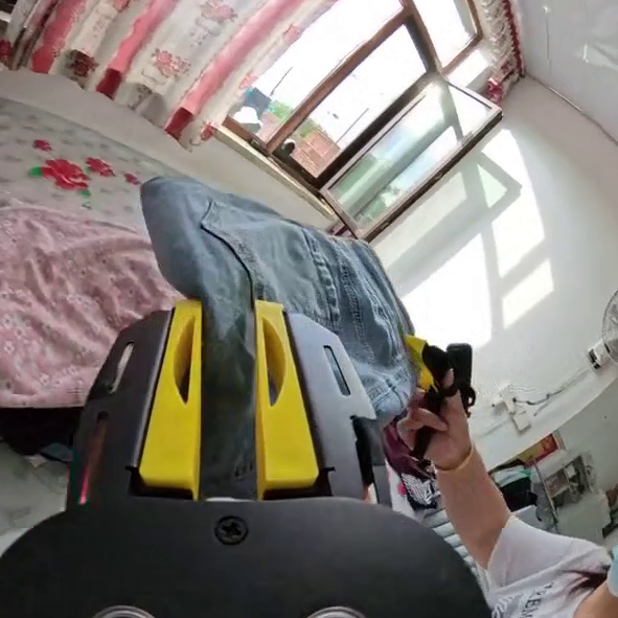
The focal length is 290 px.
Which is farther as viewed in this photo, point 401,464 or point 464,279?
point 464,279

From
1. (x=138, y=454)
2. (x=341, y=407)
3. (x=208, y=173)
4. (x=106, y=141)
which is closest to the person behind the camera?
(x=138, y=454)

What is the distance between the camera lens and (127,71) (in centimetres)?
86.0

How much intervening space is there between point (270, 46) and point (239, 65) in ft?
0.625

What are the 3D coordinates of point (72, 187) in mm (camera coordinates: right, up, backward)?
(-804, 437, -751)

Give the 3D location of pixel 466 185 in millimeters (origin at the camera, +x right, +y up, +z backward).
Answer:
(1357, 986, -2201)

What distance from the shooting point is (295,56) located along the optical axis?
4.919 feet

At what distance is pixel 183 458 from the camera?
0.200ft

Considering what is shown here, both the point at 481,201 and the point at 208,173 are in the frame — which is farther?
the point at 481,201

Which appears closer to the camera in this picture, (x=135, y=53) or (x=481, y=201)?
(x=135, y=53)

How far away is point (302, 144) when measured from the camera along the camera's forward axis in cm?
208.7

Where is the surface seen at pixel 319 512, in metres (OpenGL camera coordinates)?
(0.004, -0.041, -0.052)

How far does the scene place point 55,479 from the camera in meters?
0.321

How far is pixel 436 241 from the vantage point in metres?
2.289

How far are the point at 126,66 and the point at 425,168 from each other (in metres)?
2.300

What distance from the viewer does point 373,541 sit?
49mm

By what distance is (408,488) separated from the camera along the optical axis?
1.212m

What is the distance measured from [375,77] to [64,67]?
2.131m

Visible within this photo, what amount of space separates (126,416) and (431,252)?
8.241 feet

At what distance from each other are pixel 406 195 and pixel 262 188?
1178 millimetres

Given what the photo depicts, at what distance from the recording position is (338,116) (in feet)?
6.687

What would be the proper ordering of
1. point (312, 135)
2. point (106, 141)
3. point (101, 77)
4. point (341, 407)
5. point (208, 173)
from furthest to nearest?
point (312, 135) > point (208, 173) > point (106, 141) > point (101, 77) > point (341, 407)

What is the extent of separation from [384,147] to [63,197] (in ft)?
8.071
